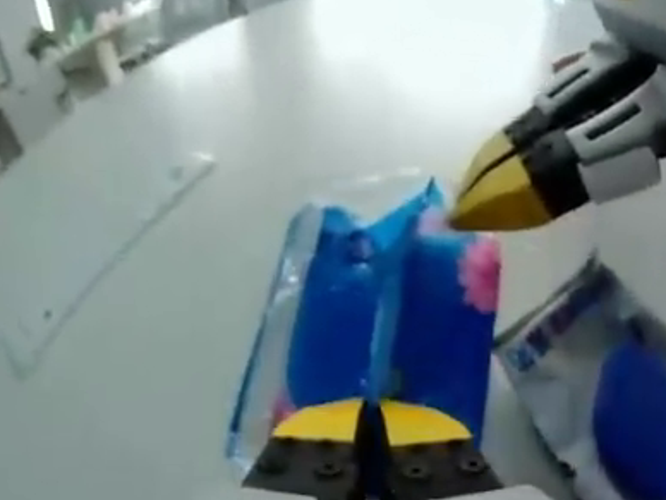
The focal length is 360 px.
Ranking the white table at pixel (148, 188) and the spot at pixel (134, 18) by depth, the farther comes out as the spot at pixel (134, 18).
From the camera's viewpoint, the closer of the spot at pixel (399, 100) and the spot at pixel (399, 457) is the spot at pixel (399, 457).
Ranking the spot at pixel (424, 172) and the spot at pixel (466, 201) by depth, the farther comes out as the spot at pixel (424, 172).
From the lens, the spot at pixel (436, 18) is about 684 millimetres away.
Along the camera's viewing axis, the spot at pixel (139, 409) is 197 millimetres out.
The segment joining the spot at pixel (134, 18) and the white table at pixel (148, 188) has a length of 2915 millimetres.
